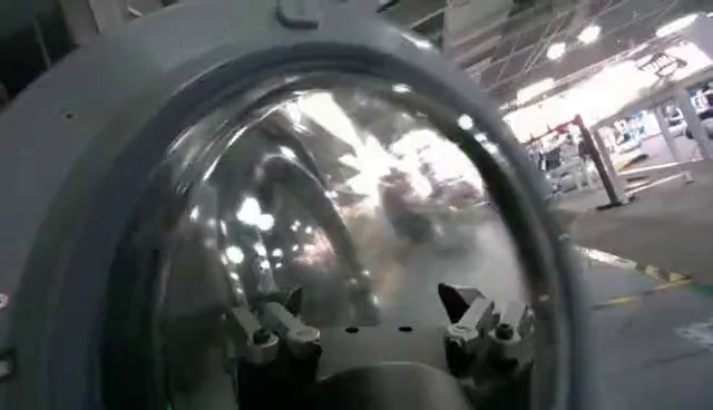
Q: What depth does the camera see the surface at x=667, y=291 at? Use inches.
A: Around 37.0 in
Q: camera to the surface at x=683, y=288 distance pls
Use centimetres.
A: Around 93.2 cm
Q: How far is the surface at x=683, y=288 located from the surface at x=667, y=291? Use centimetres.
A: Around 3.5 cm
